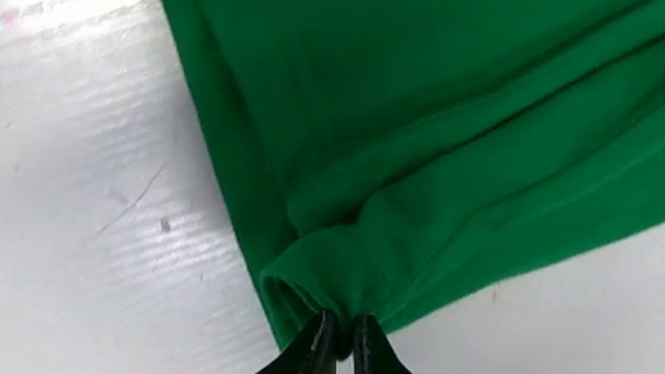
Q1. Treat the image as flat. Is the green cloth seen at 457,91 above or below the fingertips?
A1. above

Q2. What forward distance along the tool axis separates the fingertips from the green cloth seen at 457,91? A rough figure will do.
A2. 6 cm

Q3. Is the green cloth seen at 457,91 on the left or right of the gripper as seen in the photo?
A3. right

